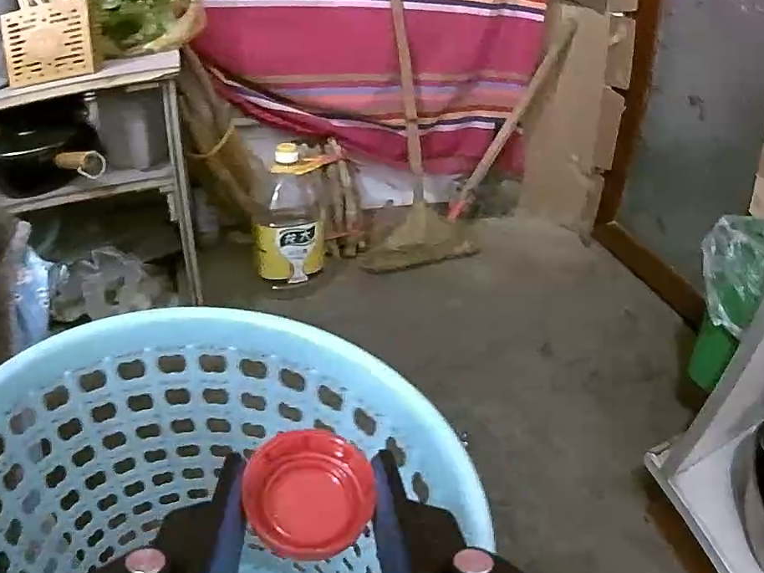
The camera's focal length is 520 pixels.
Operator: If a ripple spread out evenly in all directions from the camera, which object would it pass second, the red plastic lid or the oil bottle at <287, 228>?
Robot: the oil bottle
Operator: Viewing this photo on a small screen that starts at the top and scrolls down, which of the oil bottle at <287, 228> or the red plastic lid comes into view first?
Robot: the oil bottle
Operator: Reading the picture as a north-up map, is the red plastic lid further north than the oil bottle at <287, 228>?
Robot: no
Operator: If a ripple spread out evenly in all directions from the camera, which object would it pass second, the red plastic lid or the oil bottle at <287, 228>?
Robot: the oil bottle
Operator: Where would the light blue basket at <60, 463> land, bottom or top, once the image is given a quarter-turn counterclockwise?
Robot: bottom
